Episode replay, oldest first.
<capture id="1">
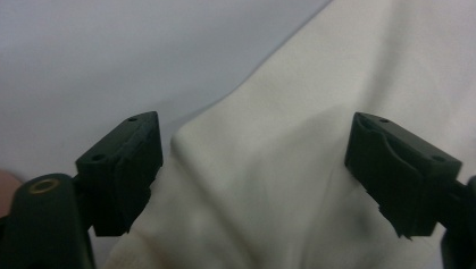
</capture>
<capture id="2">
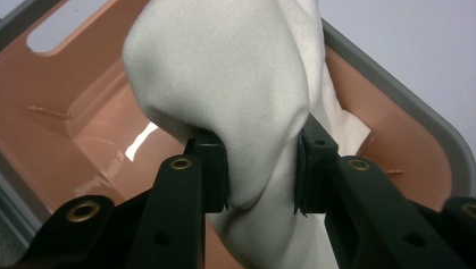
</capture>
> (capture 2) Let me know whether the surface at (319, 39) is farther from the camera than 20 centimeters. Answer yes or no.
No.
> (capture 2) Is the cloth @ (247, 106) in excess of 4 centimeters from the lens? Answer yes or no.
Yes.
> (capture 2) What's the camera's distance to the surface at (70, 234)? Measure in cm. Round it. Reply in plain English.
The depth is 5 centimeters.
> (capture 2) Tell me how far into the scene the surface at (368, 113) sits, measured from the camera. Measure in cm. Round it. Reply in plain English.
17 centimeters, roughly.
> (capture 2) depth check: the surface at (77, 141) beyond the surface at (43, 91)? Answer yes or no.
Yes.
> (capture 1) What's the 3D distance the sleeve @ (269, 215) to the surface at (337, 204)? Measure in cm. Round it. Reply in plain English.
approx 3 centimeters
